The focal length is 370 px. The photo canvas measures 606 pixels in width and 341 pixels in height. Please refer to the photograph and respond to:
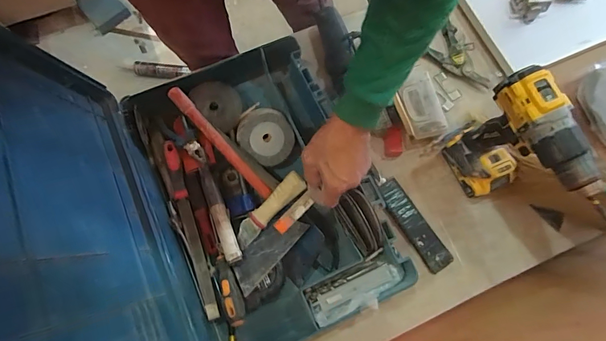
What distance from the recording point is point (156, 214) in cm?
58.0

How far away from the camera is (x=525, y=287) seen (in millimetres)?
644

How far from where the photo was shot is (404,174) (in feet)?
2.265

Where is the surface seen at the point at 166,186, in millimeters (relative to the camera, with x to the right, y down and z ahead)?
(-243, 28, 658)

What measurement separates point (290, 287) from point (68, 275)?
34.2 centimetres

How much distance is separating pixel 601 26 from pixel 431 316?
123.2 cm

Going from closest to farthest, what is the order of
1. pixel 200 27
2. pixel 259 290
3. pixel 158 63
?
pixel 259 290, pixel 200 27, pixel 158 63

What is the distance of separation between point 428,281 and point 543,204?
24.3 centimetres

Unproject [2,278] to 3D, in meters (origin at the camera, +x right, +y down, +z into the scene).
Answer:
(-0.266, 0.096, 0.328)

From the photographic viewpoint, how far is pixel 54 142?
0.472 metres

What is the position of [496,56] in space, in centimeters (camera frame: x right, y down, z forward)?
(38.3, -22.6, 73.2)

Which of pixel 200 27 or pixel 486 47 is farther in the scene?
pixel 486 47

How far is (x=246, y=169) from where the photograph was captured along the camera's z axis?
640mm

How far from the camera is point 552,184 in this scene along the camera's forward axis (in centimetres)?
60.7

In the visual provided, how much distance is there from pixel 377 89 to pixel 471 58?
0.449m

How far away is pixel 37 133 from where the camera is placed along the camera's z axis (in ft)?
1.483

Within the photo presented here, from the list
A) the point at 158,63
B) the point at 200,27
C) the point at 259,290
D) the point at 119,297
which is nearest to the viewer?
the point at 119,297

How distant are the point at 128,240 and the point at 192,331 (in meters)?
0.157

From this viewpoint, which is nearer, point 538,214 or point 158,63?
point 538,214

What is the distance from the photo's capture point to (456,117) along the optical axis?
0.713 meters

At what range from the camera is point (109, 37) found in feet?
4.631

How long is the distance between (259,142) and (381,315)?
36.9 cm

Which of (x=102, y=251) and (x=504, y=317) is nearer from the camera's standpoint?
(x=102, y=251)
